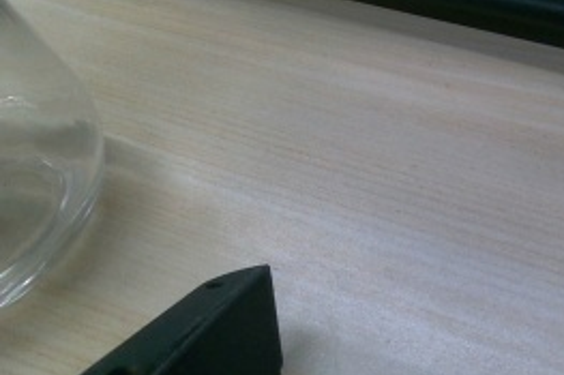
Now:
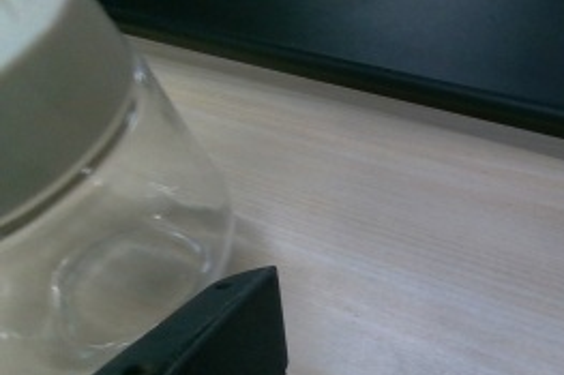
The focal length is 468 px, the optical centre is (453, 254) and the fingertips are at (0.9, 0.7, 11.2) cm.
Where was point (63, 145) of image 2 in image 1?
out of view
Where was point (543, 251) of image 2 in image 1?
[522, 184]
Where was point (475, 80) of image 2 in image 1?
out of view
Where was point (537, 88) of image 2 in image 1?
out of view
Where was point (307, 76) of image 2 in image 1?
out of view
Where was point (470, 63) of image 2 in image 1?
out of view
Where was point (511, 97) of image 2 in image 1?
out of view
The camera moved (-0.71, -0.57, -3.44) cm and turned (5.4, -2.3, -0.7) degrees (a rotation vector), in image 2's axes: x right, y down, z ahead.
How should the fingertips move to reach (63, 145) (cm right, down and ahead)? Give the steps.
Match in image 1: out of view, so can't triangulate
Estimated depth ≈ 8.6 cm
Right of the camera = (x - centre x) · depth / focal length = (63 - 453) · 8.6 / 468 = -7.2 cm
Down from the camera = (y - centre y) · depth / focal length = (145 - 254) · 8.6 / 468 = -2.0 cm
From the fingertips = (right, down, depth) - fingertips = (-7.2, -2.0, 8.6) - (0.9, 0.7, 11.2) = (-8.1, -2.7, -2.6) cm
Between the fingers? no
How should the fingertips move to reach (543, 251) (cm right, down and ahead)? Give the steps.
Match in image 1: (522, 184)
Lens distortion: small
With the camera's turn undone = (522, 184) rotated by (-5.4, 2.3, 0.7) degrees = (541, 229)
Shift in y = 229 - 251 = -22 px
Pixels from centre = 229 - 254 = -25 px
Depth = (focal length · move down - pixels from centre · move ahead) / shift = (468 · (-0.57) - (-25) · (-3.44)) / (-22) = (-266.76 - 86) / (-22) = -352.76 / (-22) = 16.0 cm
Right of the camera = (x - centre x) · depth / focal length = (543 - 453) · 16.0 / 468 = 3.1 cm
Down from the camera = (y - centre y) · depth / focal length = (251 - 254) · 16.0 / 468 = -0.1 cm
From the fingertips = (right, down, depth) - fingertips = (3.1, -0.1, 16.0) - (0.9, 0.7, 11.2) = (2.2, -0.8, 4.8) cm
Between the fingers? no
